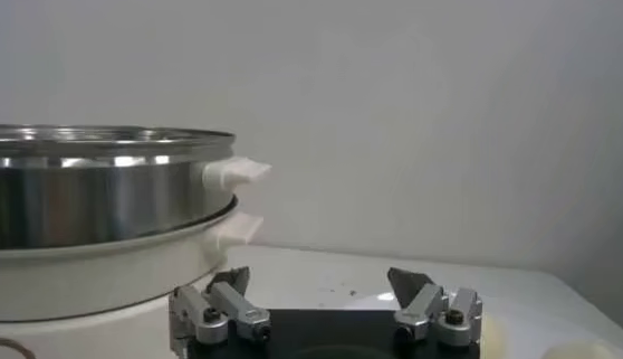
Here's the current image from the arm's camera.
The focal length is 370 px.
distance from camera to pixel (450, 3), in m? No need to be exact. Reply in plain English.
About 0.59m from the camera.

Between pixel (534, 87) and pixel (473, 152), what's the distance, in m? No need to be exact. Reply in plain English.
roughly 0.14m

Does pixel (309, 91) fall at a range of less than 0.88m from the camera?
yes

How far does the camera sit from pixel (473, 152), in m? No need to be exact. Reply in plain English.
About 0.63m from the camera.

Could you estimate how far pixel (276, 266) is from the camera, in m? No need to be exact. Reply in plain English.
Estimated at 0.61m.

What is the depth value of pixel (534, 87), in m? No need to be exact. Reply in plain English.
Its depth is about 0.60m.

Distance, pixel (198, 93) to pixel (309, 91), in m? No need to be exact. Reply in plain English.
It's about 0.20m.

Find the depth of pixel (198, 93). Report lengths in m. No need to be exact. Reply in plain English.
0.66m, roughly.

